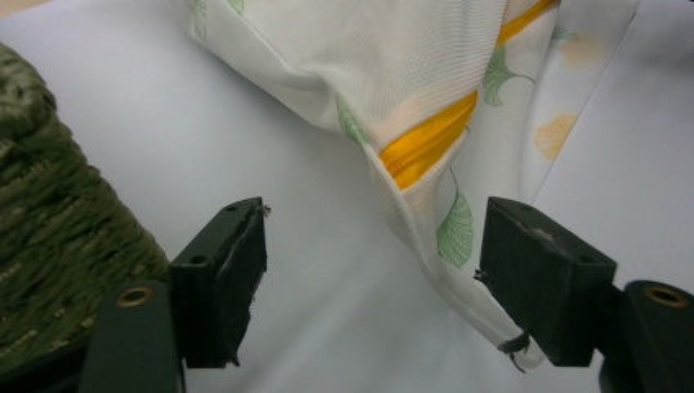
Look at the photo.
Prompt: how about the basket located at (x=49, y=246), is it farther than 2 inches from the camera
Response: yes

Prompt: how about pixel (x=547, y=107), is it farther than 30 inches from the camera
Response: no

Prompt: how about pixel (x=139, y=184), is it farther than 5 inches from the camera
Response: yes

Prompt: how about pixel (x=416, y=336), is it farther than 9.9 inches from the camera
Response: no

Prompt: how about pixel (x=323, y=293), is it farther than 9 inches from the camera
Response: no

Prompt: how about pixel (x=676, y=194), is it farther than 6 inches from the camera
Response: yes

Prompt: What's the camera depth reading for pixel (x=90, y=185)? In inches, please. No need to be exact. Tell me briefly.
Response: Depth: 3 inches.

